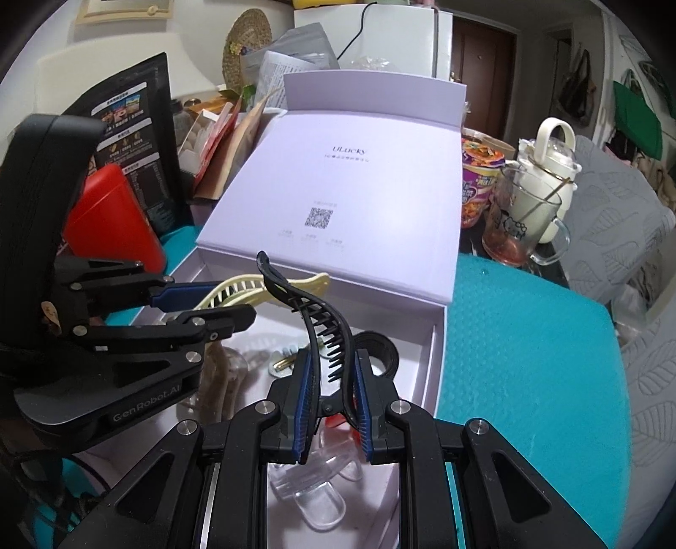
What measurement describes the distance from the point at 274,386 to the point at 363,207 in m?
0.154

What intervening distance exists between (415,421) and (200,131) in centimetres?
39.3

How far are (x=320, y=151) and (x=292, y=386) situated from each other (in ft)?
0.741

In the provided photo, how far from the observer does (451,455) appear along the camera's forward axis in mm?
63

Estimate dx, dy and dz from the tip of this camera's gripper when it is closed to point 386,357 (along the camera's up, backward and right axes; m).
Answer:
(-0.012, -0.043, 0.036)

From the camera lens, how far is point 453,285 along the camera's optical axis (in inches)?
6.54

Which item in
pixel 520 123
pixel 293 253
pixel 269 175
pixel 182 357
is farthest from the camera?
pixel 520 123

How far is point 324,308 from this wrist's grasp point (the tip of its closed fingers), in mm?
29

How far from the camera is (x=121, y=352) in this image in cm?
7.8

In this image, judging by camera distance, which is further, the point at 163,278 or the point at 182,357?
the point at 163,278

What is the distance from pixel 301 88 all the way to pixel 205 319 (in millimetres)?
297

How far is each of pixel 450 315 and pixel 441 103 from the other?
0.761ft

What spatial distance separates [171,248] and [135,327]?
257 mm

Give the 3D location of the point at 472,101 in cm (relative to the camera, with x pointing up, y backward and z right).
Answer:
(244.1, -237.7, 183.8)

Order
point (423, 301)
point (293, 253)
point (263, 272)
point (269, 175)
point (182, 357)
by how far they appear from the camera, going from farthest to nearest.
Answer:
point (269, 175) > point (293, 253) > point (423, 301) > point (263, 272) > point (182, 357)

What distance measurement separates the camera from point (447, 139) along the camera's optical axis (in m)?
0.222

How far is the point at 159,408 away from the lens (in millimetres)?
75

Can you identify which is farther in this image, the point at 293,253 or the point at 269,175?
the point at 269,175

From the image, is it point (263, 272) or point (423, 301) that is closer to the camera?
point (263, 272)

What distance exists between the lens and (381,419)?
0.073m

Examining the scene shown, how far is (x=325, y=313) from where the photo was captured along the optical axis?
12.1cm

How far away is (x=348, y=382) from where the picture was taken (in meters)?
0.102

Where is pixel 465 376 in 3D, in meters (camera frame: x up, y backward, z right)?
(-0.072, -0.182, 0.107)

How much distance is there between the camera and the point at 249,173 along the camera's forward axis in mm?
239

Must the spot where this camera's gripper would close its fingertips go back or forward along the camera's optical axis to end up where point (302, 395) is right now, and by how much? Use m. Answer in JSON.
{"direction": "back", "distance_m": 0.044}

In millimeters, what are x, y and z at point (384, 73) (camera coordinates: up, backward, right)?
(240, -213, 58)

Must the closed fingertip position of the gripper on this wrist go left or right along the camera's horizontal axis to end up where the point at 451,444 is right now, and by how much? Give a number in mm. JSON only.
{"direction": "right", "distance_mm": 35}
